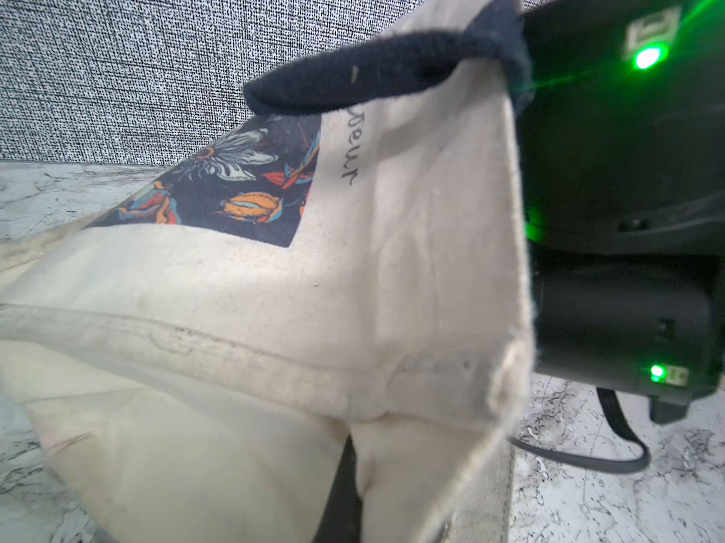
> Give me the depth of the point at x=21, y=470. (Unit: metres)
0.177 m
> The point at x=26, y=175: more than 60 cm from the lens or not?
no
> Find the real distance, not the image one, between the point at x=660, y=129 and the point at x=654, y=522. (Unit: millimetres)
311 mm
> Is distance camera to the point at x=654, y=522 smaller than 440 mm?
yes
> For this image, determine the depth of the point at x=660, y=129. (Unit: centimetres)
6.4 cm
